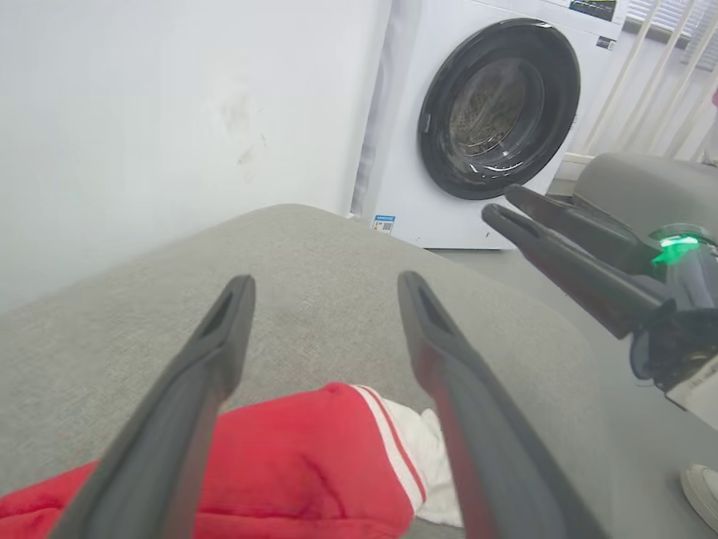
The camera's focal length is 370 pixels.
**Question:** What's the straight distance from pixel (128, 275) over to the washing machine located at (494, 113), in cm? Format: JSON
**Answer:** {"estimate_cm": 116.1}

**Question:** distance camera pixel (554, 52)
Use cm. Format: JSON
**Answer:** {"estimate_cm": 108.2}

**Question:** Estimate how far from the lens the washing machine located at (494, 113) is. Use cm. Format: JSON
**Answer:** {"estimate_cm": 116.7}

**Question:** Estimate depth: pixel (54, 410). Use cm. Format: JSON
**Answer:** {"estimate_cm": 22.9}

**Question:** Distance of pixel (511, 62) from the lens, in cm? Format: JSON
**Answer:** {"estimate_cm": 109.8}

**Question:** Do you think pixel (128, 275) or pixel (105, 367) is closer to the camera? Format: JSON
**Answer:** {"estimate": "pixel (105, 367)"}

